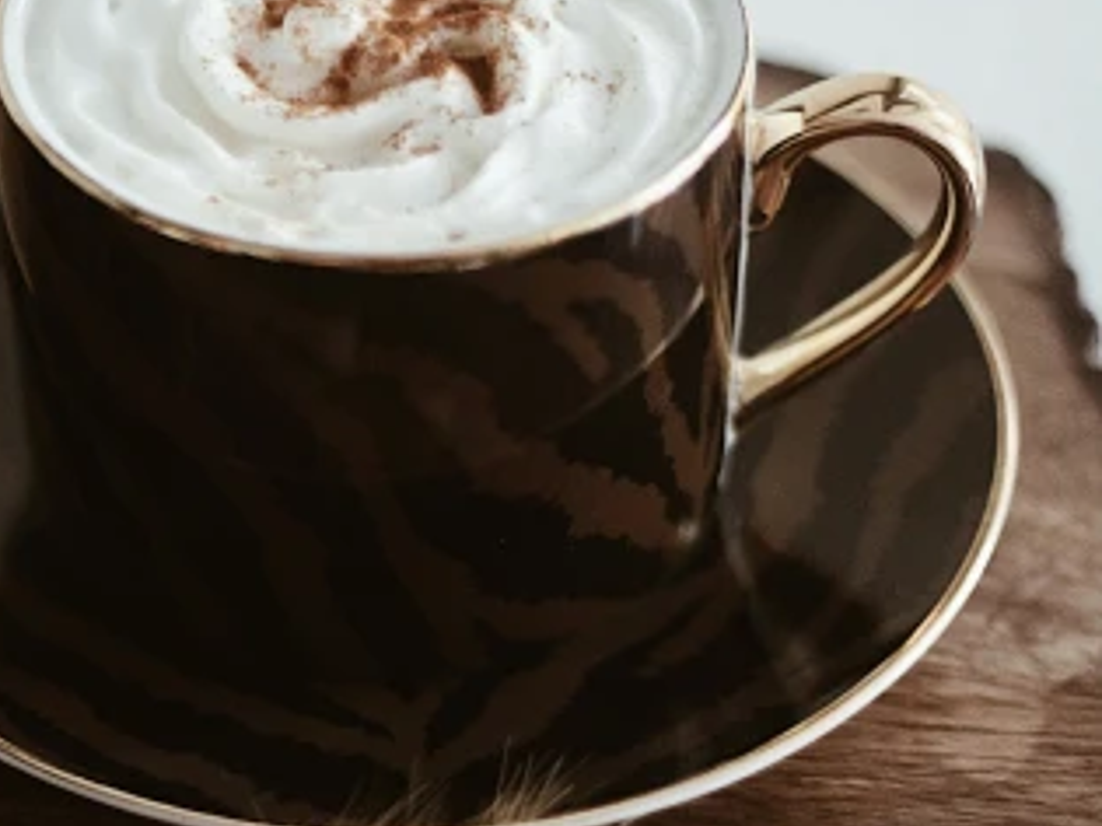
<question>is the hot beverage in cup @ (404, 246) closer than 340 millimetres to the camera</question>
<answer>no</answer>
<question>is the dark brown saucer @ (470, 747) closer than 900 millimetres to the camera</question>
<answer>yes</answer>
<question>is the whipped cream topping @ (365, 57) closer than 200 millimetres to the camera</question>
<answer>no</answer>
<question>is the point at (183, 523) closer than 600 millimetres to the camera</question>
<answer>yes</answer>
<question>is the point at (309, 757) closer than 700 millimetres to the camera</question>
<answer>yes</answer>
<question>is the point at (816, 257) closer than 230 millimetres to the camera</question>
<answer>no</answer>
